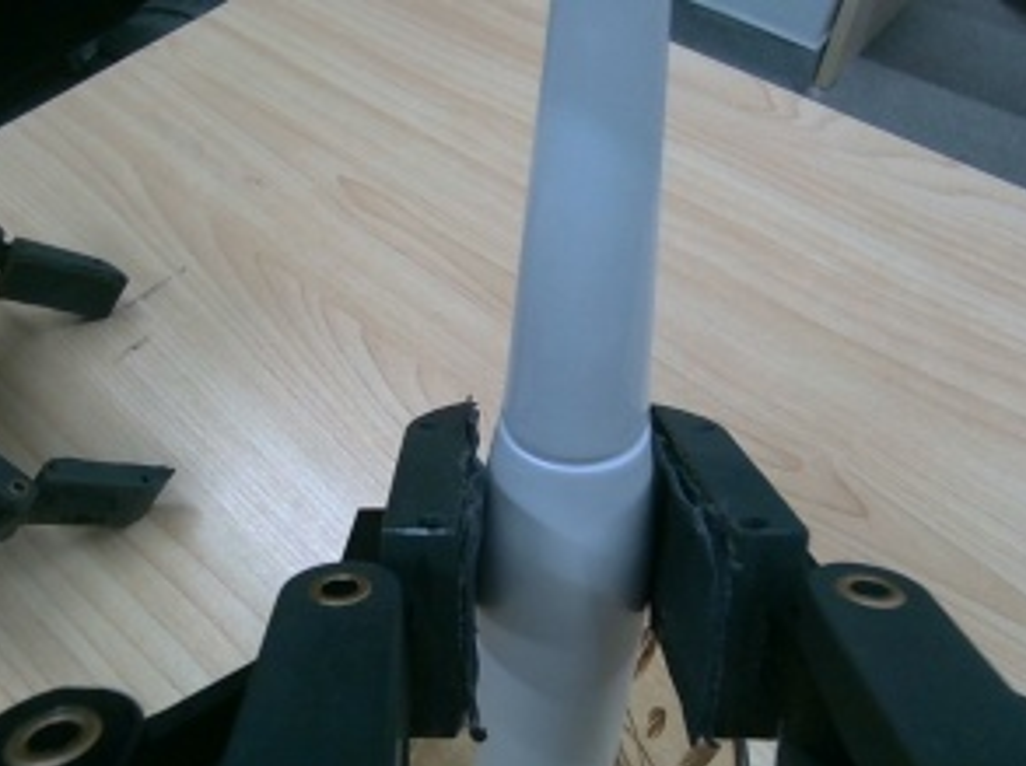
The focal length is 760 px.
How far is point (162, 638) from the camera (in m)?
0.233
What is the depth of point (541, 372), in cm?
8.3
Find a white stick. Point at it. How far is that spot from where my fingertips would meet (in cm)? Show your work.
Where the fingertips would meet: pixel (552, 463), depth: about 11.2 cm
White stick: pixel (562, 575), depth: about 8.9 cm
Ahead = object depth - fingertip depth = 8.9 - 11.2 = -2.3 cm
Right of the fingertips: about -0.1 cm
Down from the fingertips: about 1.2 cm
Total distance = sqrt(ahead^2 + right^2 + down^2) = sqrt((-2.3)^2 + (-0.1)^2 + 1.2^2) = 2.6 cm
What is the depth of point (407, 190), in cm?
33.7
